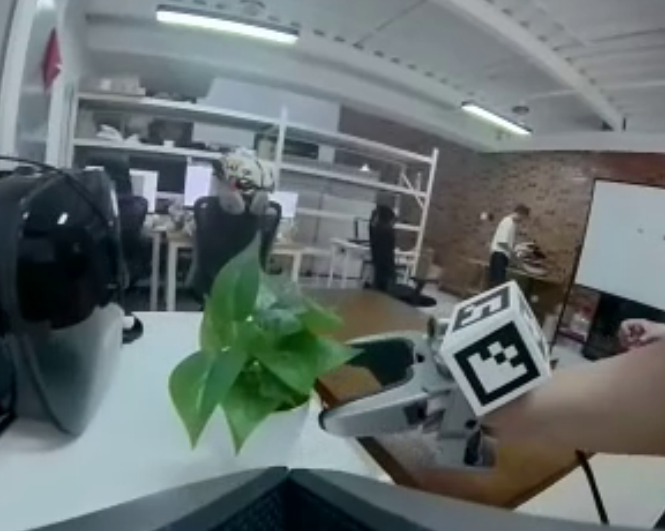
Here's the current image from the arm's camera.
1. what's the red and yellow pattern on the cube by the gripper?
the pattern on the cube is actually black and white, and it looks like a square tracking marker.
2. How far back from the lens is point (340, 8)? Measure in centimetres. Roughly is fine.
About 289 cm.
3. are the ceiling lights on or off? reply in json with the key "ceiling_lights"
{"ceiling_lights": "on"}
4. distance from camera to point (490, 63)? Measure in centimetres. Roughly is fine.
The depth is 345 cm.
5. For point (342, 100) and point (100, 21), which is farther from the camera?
The more distant is point (342, 100).
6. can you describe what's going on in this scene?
it's a workshop or office space with desks, monitors, shelving and a brick wall at the back. up front, a leafy potted plant sits on a white table, with a gripper carrying a marker cube right next to it. someone is standing at a table in the background.
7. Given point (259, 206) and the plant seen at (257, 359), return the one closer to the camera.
The plant seen at (257, 359), it seems.
